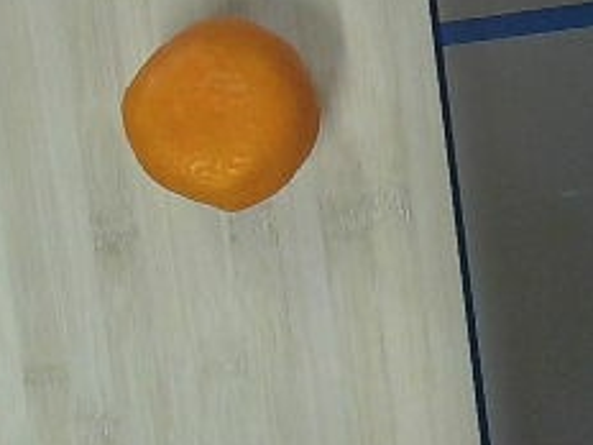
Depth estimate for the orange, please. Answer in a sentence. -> Its depth is about 42.9 cm.
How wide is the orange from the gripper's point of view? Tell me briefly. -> 7.3 cm or so.
